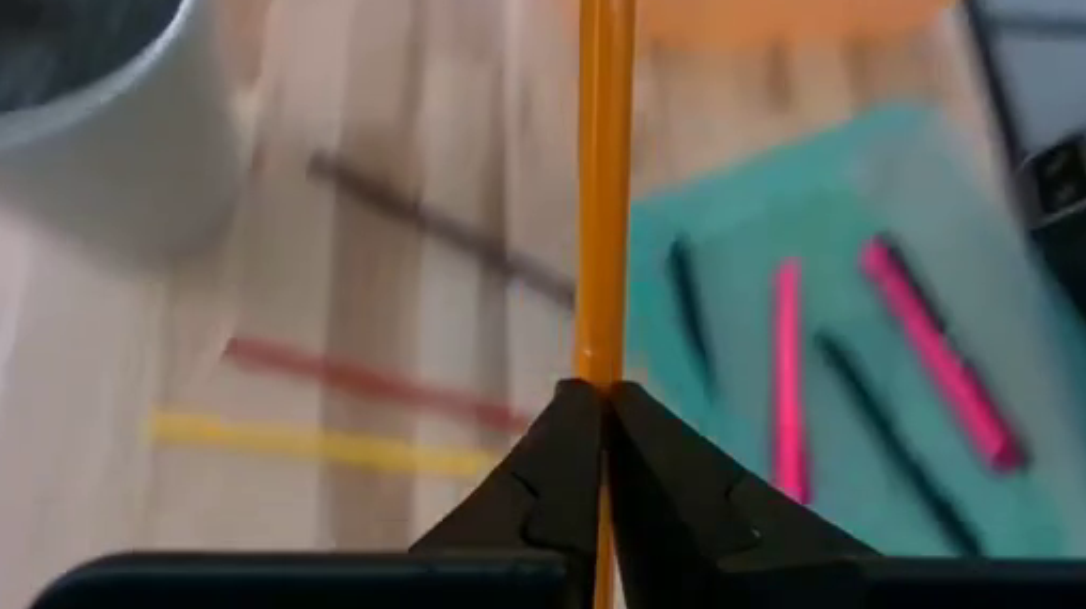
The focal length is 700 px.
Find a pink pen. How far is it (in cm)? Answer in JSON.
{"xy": [988, 432], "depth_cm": 36.9}
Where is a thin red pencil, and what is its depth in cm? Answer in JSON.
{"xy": [257, 353], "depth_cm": 32.1}
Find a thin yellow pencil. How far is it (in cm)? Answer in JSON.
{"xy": [603, 357], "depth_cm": 10.3}
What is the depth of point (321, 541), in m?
0.300
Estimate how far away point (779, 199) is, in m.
0.397
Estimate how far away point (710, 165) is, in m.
0.398
